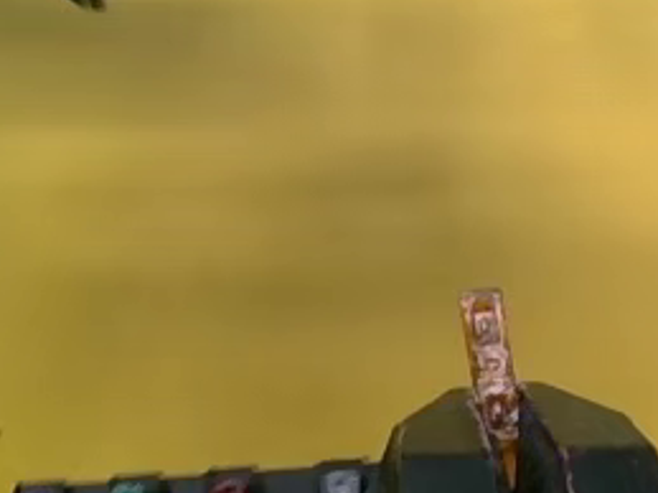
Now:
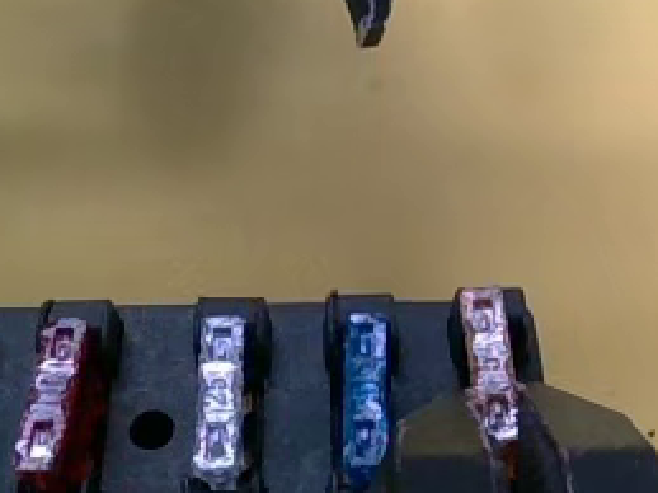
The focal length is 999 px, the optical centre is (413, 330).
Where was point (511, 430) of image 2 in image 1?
on the gripper
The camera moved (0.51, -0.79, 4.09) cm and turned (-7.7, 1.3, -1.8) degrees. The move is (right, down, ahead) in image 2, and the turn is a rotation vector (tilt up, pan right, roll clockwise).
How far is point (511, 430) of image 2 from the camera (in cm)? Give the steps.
Match in image 1: it moves with the camera, so can't triangulate
Estimated depth: about 9.2 cm
